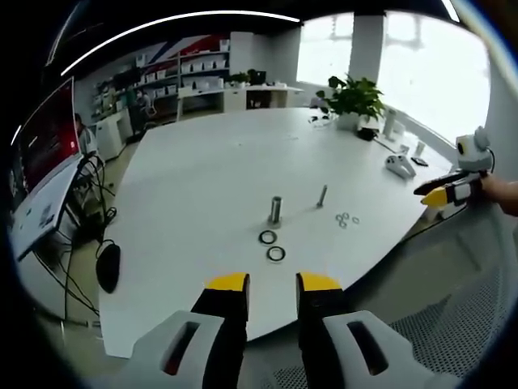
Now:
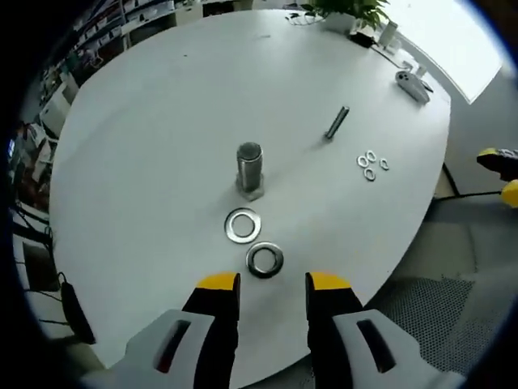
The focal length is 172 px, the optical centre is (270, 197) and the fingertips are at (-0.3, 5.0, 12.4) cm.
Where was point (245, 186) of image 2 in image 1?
[273, 219]
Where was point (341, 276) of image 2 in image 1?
[331, 277]
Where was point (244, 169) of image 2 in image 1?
[275, 208]
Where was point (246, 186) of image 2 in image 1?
[274, 219]
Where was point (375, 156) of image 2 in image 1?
[349, 214]
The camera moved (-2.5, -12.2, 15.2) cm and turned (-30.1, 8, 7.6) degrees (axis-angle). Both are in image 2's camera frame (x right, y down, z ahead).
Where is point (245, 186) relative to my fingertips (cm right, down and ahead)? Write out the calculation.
Same point in image 1: (273, 219)
Lens distortion: small
Corrected for the turn = (273, 219) rotated by (30.1, -8, -7.6) degrees = (244, 126)
Disparity in y = 126 − 186 = -60 px
Pixels from centre = 126 − 197 = -71 px
Depth = (focal length × move down − pixels from centre × move ahead) ÷ disparity = (172 × (-12.2) − (-71) × 15.2) ÷ (-60) = (-2098.4 − (-1079.2)) ÷ (-60) = -1019.2 ÷ (-60) = 17.0 cm
Right of the camera = (x − centre x) × depth ÷ focal length = (245 − 270) × 17.0 ÷ 172 = -2.5 cm
Down from the camera = (y − centre y) × depth ÷ focal length = (186 − 197) × 17.0 ÷ 172 = -1.1 cm
From the fingertips = (right, down, depth) − fingertips = (-2.5, -1.1, 17.0) − (-0.3, 5.0, 12.4) = (-2.2, -6.1, 4.6) cm
Between the fingers? no
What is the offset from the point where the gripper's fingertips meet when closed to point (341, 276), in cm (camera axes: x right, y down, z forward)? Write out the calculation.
Same point in image 1: (331, 277)
Lens distortion: large, but it has little effect on this depth
Corrected for the turn = (331, 277) rotated by (30.1, -8, -7.6) degrees = (304, 174)
Disparity in y = 174 − 276 = -102 px
Pixels from centre = 174 − 197 = -23 px
Depth = (focal length × move down − pixels from centre × move ahead) ÷ disparity = (172 × (-12.2) − (-23) × 15.2) ÷ (-102) = (-2098.4 − (-349.6)) ÷ (-102) = -1748.8 ÷ (-102) = 17.1 cm
Right of the camera ≈ 8.3 cm
Down from the camera ≈ 9.1 cm
From the fingertips = (right, down, depth) − fingertips = (8.3, 9.1, 17.1) − (-0.3, 5.0, 12.4) = (8.6, 4.1, 4.7) cm
Between the fingers? no
